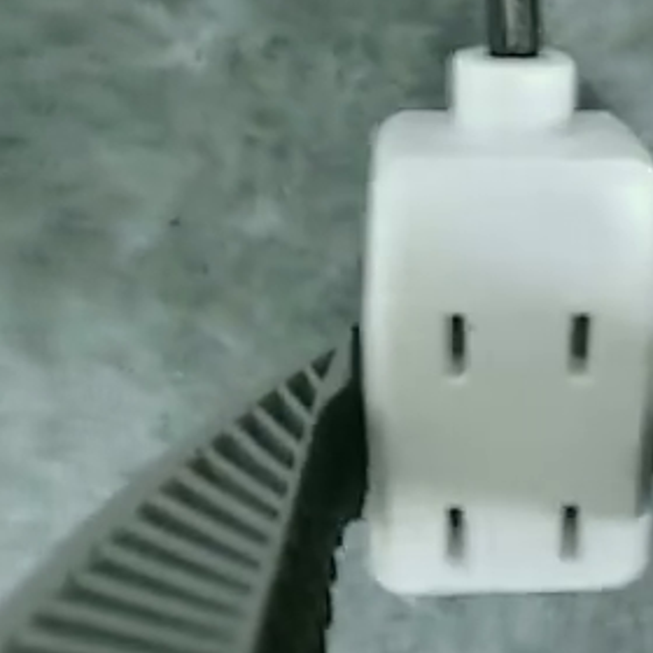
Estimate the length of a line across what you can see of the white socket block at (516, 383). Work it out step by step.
Physical span ~ 6.3 cm
Opposite edges: (516, 59), (516, 591)
Apparent span = 591 - 59 = 532 px
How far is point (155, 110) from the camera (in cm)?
12.3
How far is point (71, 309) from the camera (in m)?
0.133
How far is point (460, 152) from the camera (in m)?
0.107
